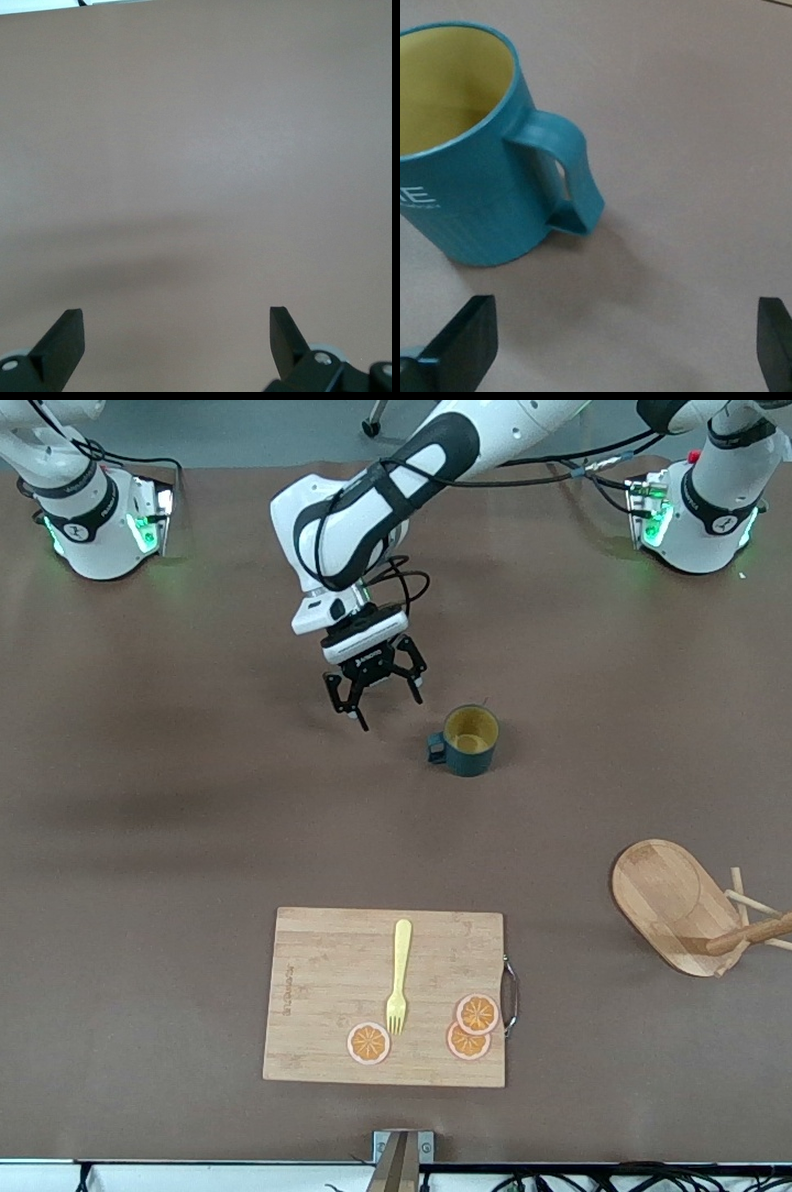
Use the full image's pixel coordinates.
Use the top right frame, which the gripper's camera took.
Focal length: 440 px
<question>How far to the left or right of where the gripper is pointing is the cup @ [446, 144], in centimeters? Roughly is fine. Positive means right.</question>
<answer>-6</answer>
